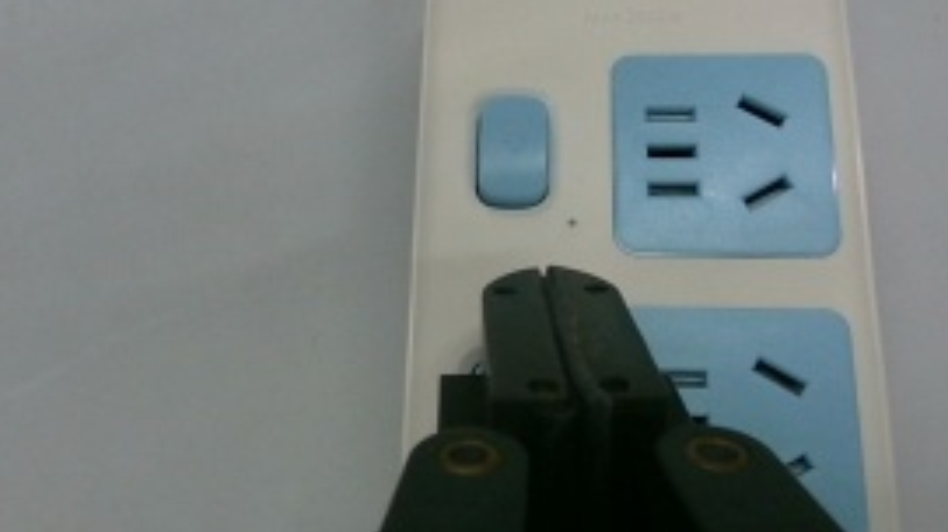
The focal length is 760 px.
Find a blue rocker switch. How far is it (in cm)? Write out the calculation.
Location: (515, 152)
Edges: (514, 96), (514, 208)
Size in the image = 208 - 96 = 112 px
True size ~ 1.8 cm
Distance = focal length * true size / size in the image = 760 * 1.8 / 112 = 12.2 cm
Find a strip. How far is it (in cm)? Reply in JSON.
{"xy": [652, 19], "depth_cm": 12.5}
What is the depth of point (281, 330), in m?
0.15
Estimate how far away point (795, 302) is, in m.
0.11
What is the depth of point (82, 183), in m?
0.16
